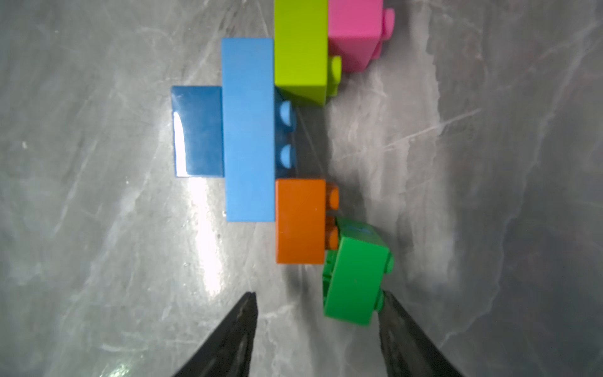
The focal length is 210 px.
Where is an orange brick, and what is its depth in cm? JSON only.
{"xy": [306, 229], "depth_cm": 8.1}
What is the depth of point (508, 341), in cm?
11.9
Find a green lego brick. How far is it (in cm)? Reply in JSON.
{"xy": [356, 266], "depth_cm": 8.1}
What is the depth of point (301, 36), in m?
0.076
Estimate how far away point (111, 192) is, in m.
0.112
